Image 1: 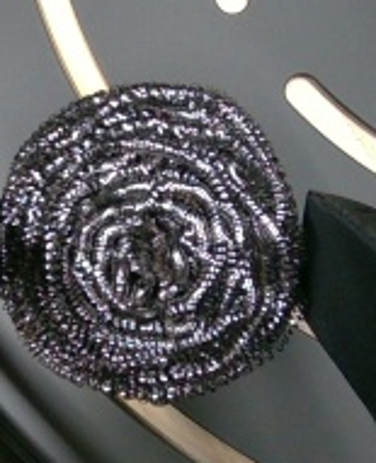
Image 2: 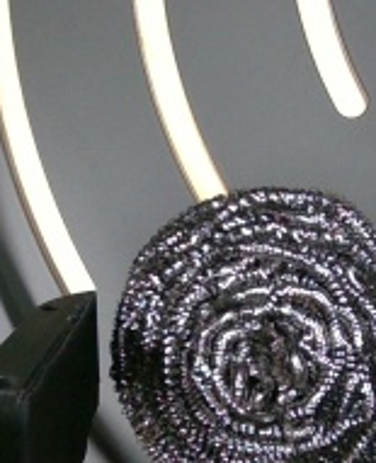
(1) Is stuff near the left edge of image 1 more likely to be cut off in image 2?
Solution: no
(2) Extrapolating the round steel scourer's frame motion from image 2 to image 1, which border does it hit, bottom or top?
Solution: top
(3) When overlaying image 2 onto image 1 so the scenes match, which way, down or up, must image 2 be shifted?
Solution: up
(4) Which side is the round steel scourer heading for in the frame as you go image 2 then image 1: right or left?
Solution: left
